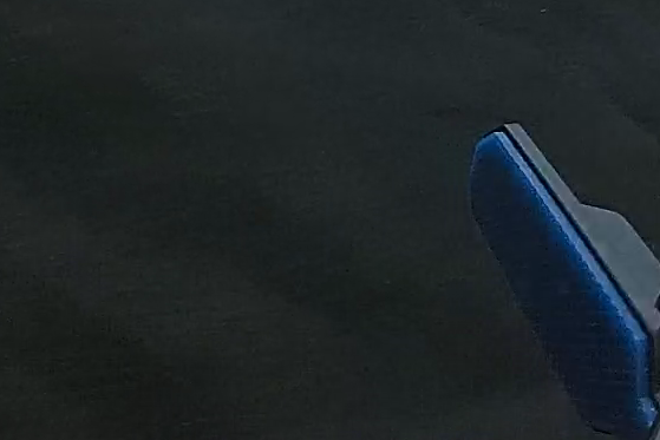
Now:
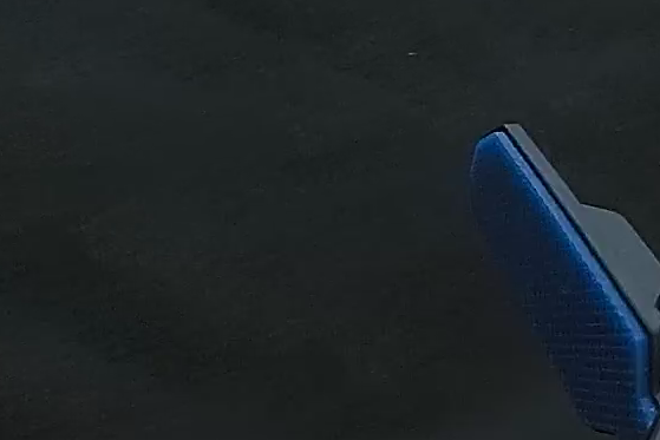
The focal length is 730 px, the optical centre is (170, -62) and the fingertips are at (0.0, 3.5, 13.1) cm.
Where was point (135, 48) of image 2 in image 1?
out of view
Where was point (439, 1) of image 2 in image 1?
out of view
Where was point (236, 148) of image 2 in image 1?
[390, 94]
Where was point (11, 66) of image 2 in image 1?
[171, 13]
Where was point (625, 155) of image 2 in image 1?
out of view
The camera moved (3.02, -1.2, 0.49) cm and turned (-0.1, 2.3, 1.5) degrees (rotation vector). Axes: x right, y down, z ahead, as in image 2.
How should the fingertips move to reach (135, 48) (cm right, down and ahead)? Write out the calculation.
Same point in image 1: out of view, so can't triangulate
Depth by eye ≈ 16.0 cm
Right of the camera = (x - centre x) × depth / focal length = (135 - 170) × 16.0 / 730 = -0.8 cm
Down from the camera = (y - centre y) × depth / focal length = (48 - (-62)) × 16.0 / 730 = 2.4 cm
From the fingertips = (right, down, depth) - fingertips = (-0.8, 2.4, 16.0) - (0.0, 3.5, 13.1) = (-0.8, -1.1, 2.9) cm
Between the fingers? no
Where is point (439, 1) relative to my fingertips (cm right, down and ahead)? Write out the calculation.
Same point in image 1: out of view, so can't triangulate
Depth by eye ≈ 17.3 cm
Right of the camera ≈ 6.7 cm
Down from the camera ≈ 1.6 cm
From the fingertips = (right, down, depth) - fingertips = (6.7, 1.6, 17.3) - (0.0, 3.5, 13.1) = (6.7, -1.9, 4.2) cm
Between the fingers? no
